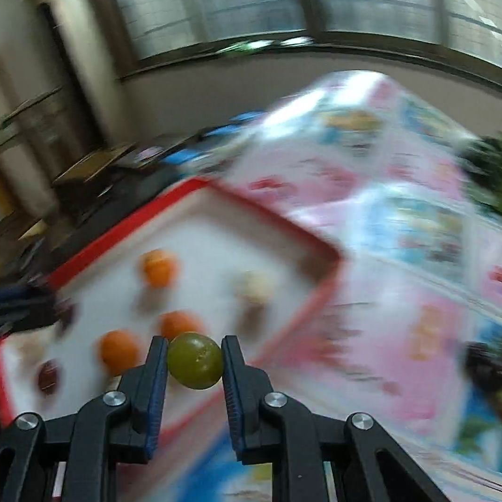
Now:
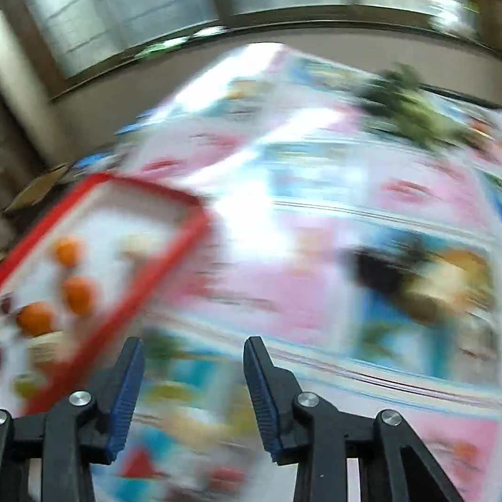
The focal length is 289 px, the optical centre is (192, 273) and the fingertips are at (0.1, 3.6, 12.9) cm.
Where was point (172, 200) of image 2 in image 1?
[296, 238]
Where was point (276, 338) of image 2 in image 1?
[394, 424]
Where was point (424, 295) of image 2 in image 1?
out of view
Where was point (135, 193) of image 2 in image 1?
[244, 215]
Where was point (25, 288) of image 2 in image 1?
[92, 296]
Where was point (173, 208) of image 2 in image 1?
[297, 248]
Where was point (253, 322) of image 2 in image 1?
[375, 404]
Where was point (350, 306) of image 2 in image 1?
[457, 400]
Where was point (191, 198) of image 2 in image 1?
[325, 246]
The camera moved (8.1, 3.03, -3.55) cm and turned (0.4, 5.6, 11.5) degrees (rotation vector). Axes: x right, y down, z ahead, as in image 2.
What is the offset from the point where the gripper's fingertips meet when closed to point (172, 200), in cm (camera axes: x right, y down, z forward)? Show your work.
Match in image 1: (296, 238)
Lens distortion: small
Corrected for the turn = (296, 238) rotated by (-0.4, -5.6, -11.5) degrees = (257, 224)
Parallax in x = 257 − 172 = 85 px
Pixels from centre = 257 − 192 = 65 px
Depth = (focal length × move right − pixels from centre × move ahead) / parallax = (289 × 8.1 − 65 × (-3.55)) / 85 = (2340.9 − (-230.75)) / 85 = 2571.65 / 85 = 30.3 cm
Right of the camera ≈ -2.2 cm
Down from the camera ≈ -7.8 cm
Offset = (right, down, depth) − fingertips = (-2.2, -7.8, 30.3) − (0.1, 3.6, 12.9) = (-2.3, -11.4, 17.4) cm
Is that point where the fingertips would close? no
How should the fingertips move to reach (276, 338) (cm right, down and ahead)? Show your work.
Match in image 1: (394, 424)
Lens distortion: too large to triangulate
Estimated depth ≈ 18.1 cm
Right of the camera ≈ 5.5 cm
Down from the camera ≈ 4.3 cm
Offset = (right, down, depth) − fingertips = (5.5, 4.3, 18.1) − (0.1, 3.6, 12.9) = (5.4, 0.7, 5.2) cm
Is that point where the fingertips would close? no
